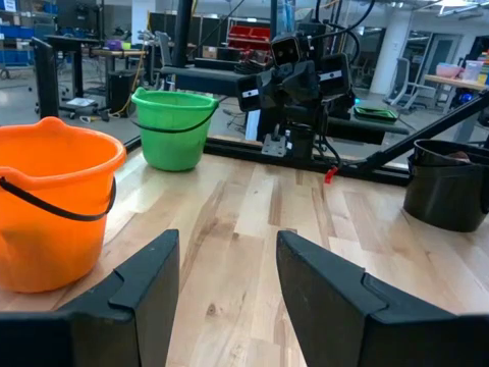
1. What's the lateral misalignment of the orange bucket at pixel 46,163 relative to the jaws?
19.0 centimetres left.
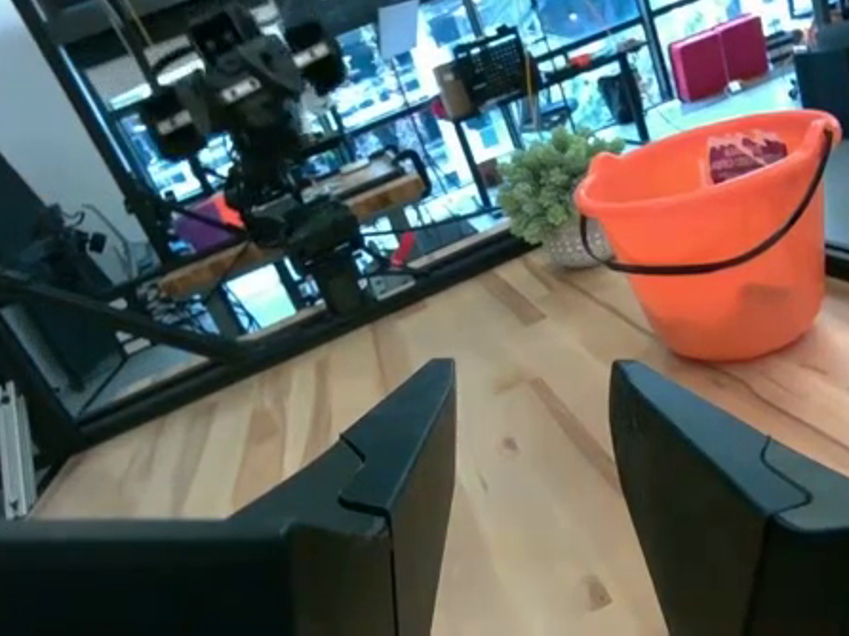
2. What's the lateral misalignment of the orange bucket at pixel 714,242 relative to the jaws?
11.6 centimetres right.
